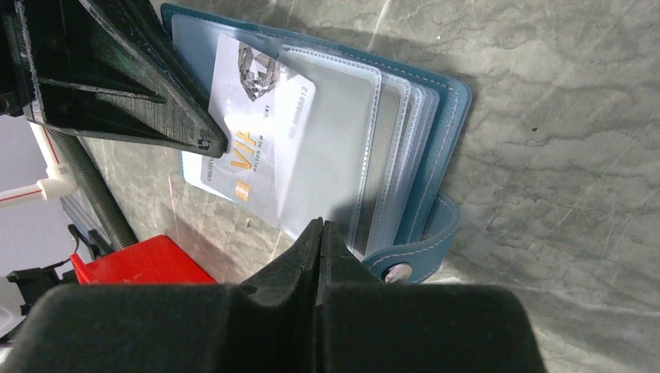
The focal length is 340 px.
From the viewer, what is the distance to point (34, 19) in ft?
0.442

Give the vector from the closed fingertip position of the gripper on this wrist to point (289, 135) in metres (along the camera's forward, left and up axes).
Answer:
(0.004, 0.016, 0.041)

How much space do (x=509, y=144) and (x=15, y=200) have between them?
0.666m

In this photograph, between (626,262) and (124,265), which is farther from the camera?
(124,265)

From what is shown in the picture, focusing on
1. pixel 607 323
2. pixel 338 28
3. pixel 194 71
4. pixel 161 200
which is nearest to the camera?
pixel 607 323

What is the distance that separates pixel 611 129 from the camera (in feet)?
0.301

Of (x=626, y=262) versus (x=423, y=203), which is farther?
(x=423, y=203)

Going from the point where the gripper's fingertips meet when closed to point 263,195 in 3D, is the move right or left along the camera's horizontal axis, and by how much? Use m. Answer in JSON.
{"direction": "left", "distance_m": 0.033}

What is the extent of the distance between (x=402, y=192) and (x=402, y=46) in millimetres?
54

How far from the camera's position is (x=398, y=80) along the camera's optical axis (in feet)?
0.369

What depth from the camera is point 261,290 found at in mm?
73

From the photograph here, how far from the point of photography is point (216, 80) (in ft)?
0.525

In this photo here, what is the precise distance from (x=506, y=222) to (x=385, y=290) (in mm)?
101

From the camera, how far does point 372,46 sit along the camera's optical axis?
0.131 m

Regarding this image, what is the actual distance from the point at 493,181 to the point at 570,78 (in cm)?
3.8

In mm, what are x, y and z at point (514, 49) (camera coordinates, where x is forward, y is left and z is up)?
(101, -54, 41)

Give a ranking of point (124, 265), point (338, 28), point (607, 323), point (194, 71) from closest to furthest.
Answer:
1. point (607, 323)
2. point (338, 28)
3. point (194, 71)
4. point (124, 265)

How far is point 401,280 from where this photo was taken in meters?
0.108

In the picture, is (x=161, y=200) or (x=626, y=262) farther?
(x=161, y=200)

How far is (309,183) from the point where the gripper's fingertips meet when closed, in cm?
2.1

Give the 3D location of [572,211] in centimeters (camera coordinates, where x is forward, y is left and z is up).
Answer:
(10.4, -7.3, -0.8)

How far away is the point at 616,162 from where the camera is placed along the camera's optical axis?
93 mm

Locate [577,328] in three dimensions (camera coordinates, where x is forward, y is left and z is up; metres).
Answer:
(0.113, -0.081, -0.049)

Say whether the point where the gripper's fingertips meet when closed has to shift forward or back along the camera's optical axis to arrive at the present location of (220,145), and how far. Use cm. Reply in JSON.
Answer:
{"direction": "forward", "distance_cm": 2.2}

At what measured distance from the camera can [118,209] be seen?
439 millimetres

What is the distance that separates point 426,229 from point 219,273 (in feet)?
0.713

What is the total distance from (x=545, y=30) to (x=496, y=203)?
0.056 meters
